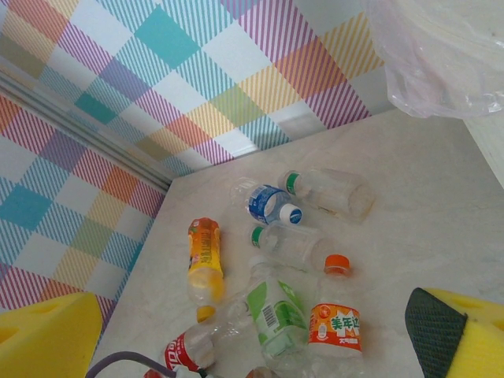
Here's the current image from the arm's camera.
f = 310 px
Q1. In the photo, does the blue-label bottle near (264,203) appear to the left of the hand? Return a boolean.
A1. false

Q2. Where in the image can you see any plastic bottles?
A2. (287,244)

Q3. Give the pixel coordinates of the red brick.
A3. red brick not visible

